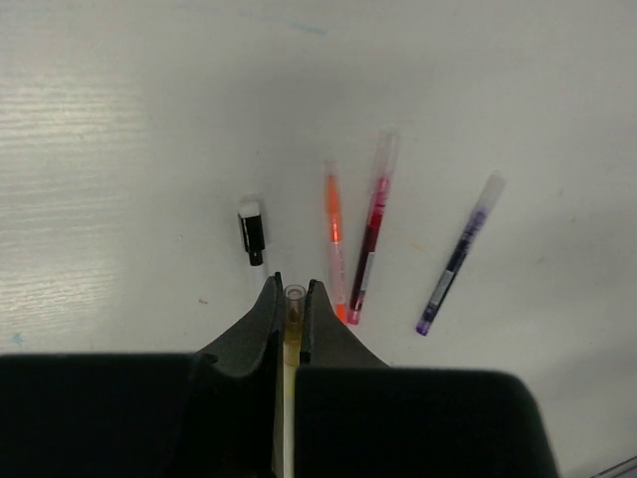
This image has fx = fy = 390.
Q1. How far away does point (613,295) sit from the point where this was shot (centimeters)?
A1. ~42.0 centimeters

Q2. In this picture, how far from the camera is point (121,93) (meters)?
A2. ~0.206 meters

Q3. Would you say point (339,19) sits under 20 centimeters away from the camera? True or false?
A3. false

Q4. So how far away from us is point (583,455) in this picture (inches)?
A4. ~19.7 inches

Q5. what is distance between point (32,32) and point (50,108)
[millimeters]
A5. ~34 millimeters

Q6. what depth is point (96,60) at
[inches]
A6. ~7.8 inches

